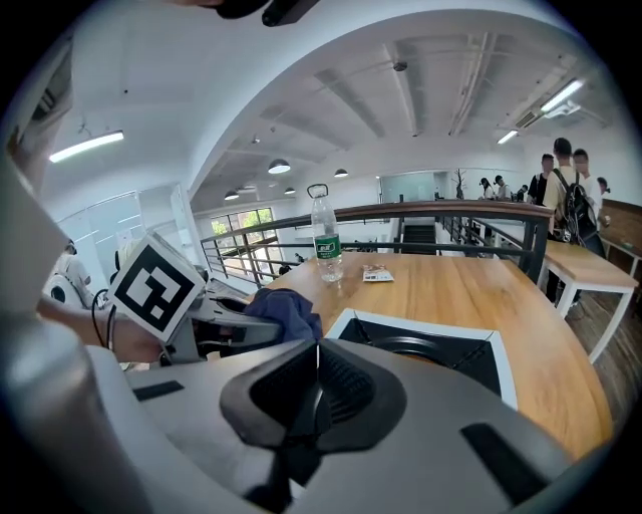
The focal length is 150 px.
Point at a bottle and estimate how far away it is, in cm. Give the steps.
Location: (324, 220)
Opposite edges: (313, 234), (337, 231)
Size in pixels = √((337 − 313)² + (234 − 231)²) = 24 px
True size ≈ 7.9 cm
Depth = focal length × true size ÷ size in pixels = 150 × 7.9 ÷ 24 = 49.4 cm
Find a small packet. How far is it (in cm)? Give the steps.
Location: (373, 273)
Opposite edges: (363, 273), (390, 273)
Size in pixels = 390 − 363 = 27 px
True size ≈ 9.2 cm
Depth = focal length × true size ÷ size in pixels = 150 × 9.2 ÷ 27 = 51.1 cm
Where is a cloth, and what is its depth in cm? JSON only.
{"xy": [286, 307], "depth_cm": 18.8}
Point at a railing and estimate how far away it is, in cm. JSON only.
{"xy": [457, 215], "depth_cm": 54.8}
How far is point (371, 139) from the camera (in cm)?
407.2
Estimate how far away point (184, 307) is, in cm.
9.3
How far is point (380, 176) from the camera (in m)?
4.714
